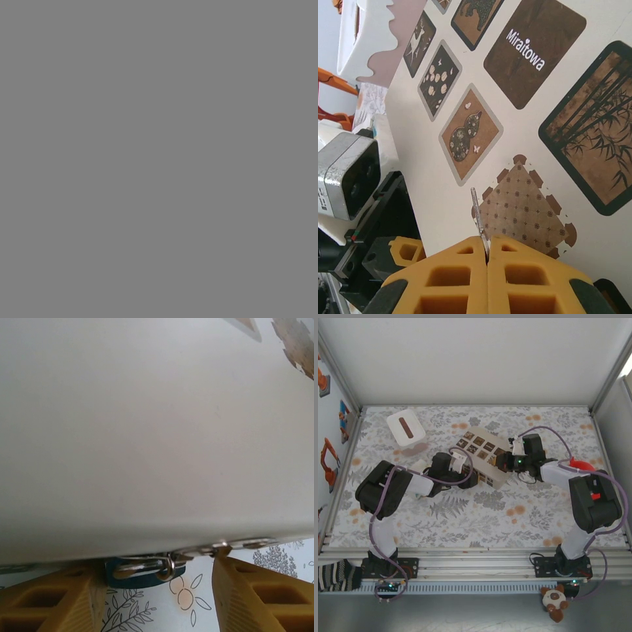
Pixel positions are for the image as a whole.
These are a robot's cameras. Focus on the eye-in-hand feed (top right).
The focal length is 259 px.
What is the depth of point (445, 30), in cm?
16.0
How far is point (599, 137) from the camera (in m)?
0.078
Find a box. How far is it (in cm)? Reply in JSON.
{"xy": [336, 173], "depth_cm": 13.8}
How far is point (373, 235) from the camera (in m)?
0.183
